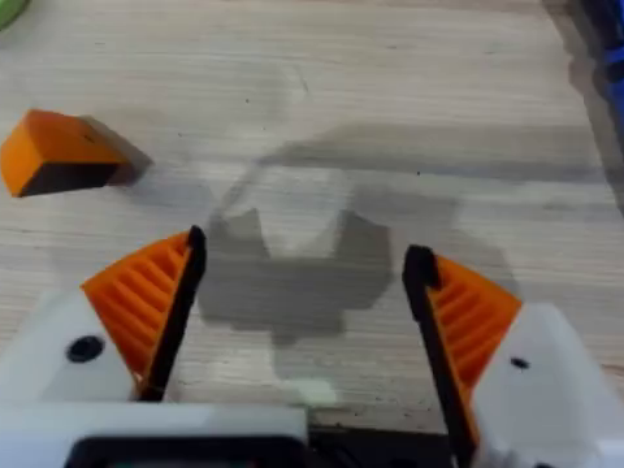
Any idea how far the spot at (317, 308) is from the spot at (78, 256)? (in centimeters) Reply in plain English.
My estimate is 14.2 centimeters.
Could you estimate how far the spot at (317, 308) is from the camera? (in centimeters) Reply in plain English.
27.8 centimeters from the camera.
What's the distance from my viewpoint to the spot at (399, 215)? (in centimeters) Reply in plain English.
Roughly 27.0 centimeters.
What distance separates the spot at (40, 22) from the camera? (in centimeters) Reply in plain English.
25.4 centimeters or so.
